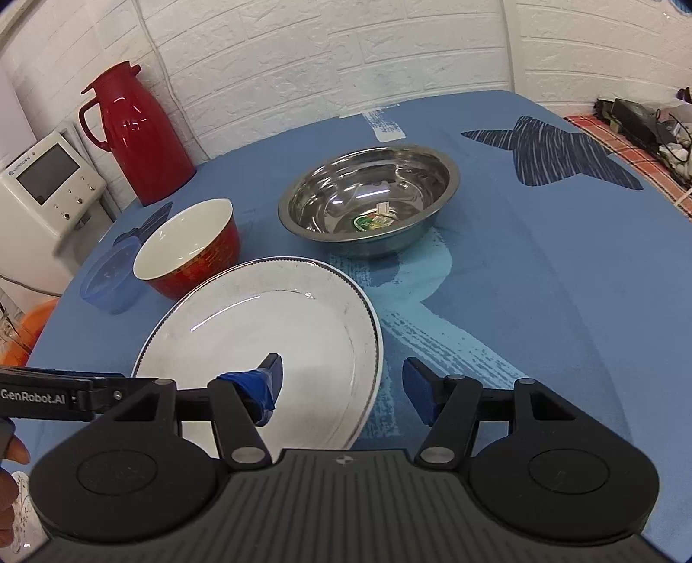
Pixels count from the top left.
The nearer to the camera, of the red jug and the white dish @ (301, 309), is the white dish.
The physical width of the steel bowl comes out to 136 mm.
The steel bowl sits 288 mm from the camera.
